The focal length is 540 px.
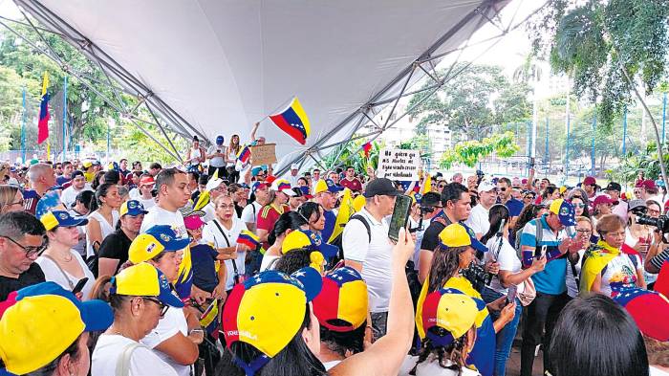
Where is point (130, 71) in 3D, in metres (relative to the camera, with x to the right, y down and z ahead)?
(-5.34, -3.05, 14.16)

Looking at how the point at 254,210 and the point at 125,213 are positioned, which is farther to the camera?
the point at 254,210

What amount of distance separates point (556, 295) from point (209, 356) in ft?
10.8

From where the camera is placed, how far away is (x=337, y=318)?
2.41m

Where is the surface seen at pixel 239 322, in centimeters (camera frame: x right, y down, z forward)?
(-32, 45, 180)

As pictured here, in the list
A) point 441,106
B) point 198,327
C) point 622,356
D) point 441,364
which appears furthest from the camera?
point 441,106

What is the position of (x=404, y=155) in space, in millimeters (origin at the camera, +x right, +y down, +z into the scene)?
(919, -425, 7074)

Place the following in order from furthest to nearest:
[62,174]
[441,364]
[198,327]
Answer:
[62,174], [198,327], [441,364]

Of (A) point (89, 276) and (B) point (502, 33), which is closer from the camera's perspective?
(A) point (89, 276)

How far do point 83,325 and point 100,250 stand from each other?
7.80ft

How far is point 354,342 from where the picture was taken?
95.9 inches

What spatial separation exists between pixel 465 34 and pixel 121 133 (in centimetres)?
3905

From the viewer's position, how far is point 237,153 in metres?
12.7

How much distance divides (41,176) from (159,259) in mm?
4664

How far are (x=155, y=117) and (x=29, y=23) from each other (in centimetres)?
381

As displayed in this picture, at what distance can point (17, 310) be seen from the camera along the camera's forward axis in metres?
1.81

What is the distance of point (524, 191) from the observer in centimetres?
1109

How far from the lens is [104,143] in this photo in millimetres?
44969

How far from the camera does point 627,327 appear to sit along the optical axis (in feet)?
5.45

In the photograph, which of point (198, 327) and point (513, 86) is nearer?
point (198, 327)

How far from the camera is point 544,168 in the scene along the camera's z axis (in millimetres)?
24281

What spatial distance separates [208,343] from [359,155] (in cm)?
2156

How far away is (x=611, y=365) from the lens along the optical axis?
161cm
